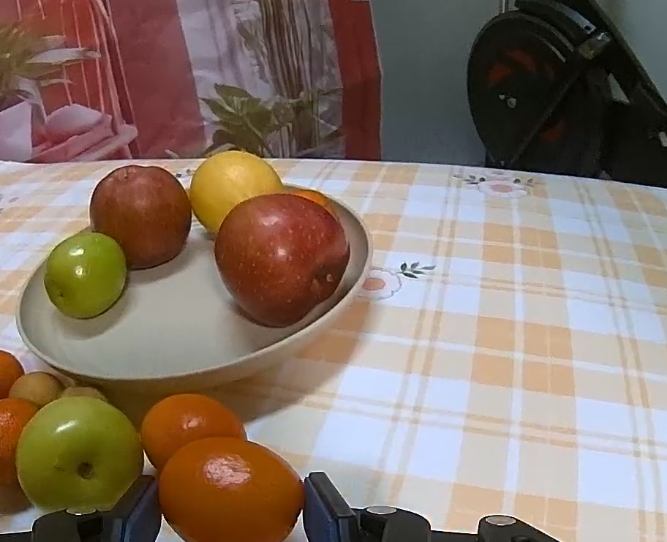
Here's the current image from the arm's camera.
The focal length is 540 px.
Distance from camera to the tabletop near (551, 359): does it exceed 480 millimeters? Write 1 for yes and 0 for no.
0
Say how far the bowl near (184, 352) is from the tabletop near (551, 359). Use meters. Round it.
0.18 meters
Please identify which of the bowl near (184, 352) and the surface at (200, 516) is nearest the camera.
the surface at (200, 516)
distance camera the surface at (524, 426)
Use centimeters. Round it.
21 centimeters
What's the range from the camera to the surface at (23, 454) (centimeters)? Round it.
16 centimeters
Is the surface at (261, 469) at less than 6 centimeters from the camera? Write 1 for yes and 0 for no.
0
